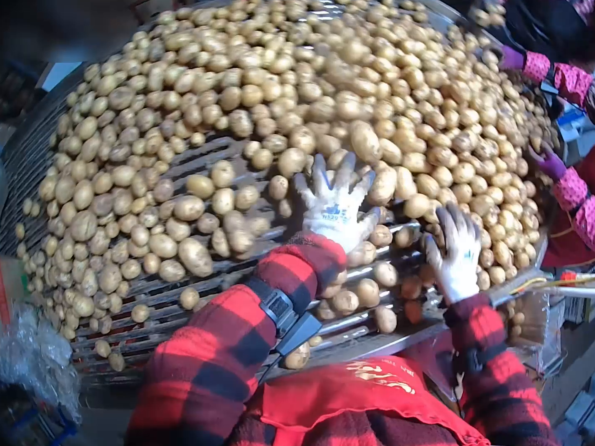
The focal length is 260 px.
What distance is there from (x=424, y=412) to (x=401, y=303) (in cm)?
35.3

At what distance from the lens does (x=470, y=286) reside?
1.099 ft

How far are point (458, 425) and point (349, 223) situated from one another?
0.316m

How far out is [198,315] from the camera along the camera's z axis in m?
0.273

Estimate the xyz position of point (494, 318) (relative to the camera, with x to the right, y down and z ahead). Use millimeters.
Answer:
(302, 148, 289)

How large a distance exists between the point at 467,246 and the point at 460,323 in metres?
0.128

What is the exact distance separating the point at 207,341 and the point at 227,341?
2.6 cm

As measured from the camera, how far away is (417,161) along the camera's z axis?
0.485 m

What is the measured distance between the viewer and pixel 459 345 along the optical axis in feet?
1.028

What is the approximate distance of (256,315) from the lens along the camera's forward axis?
0.941ft

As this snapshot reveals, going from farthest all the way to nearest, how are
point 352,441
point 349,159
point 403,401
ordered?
point 349,159
point 403,401
point 352,441

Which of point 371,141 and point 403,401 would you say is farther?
point 371,141

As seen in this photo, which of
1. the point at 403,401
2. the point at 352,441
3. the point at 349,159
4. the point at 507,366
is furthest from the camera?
the point at 349,159

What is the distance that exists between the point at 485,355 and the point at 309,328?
0.271 meters

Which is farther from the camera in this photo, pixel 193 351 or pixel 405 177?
pixel 405 177

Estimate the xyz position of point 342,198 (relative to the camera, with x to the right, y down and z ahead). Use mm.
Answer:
(70, -40, 401)

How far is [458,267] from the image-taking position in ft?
1.112

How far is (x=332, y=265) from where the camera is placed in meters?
0.351

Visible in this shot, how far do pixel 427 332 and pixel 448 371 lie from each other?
5.33 inches

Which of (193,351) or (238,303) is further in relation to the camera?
(238,303)

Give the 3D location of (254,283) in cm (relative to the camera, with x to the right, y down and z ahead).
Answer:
(-6.1, 8.2, 34.2)

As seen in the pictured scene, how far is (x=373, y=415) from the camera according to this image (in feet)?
0.552

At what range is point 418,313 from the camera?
48.5 cm
